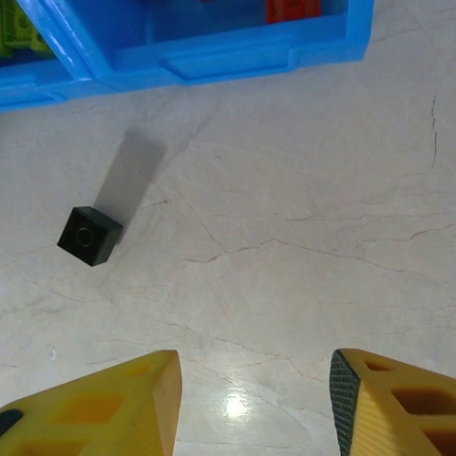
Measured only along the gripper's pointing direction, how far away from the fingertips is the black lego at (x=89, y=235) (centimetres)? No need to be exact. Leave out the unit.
16

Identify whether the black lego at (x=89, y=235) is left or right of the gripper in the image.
left

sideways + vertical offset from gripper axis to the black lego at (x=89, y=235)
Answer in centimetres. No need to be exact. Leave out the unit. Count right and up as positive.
[-11, -5]

